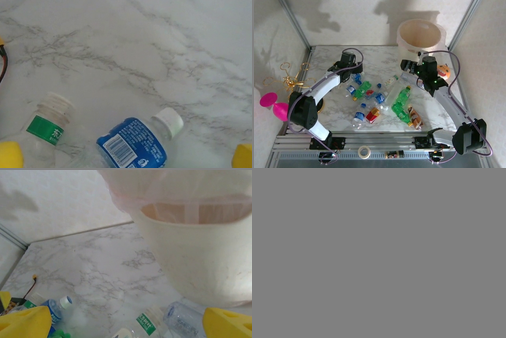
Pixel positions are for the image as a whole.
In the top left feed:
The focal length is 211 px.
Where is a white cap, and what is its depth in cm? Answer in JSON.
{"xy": [169, 120], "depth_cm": 22.2}
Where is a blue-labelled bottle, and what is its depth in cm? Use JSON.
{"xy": [134, 148], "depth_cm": 19.0}
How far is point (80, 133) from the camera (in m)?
0.253
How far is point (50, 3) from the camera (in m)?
0.309
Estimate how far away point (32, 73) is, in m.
0.274
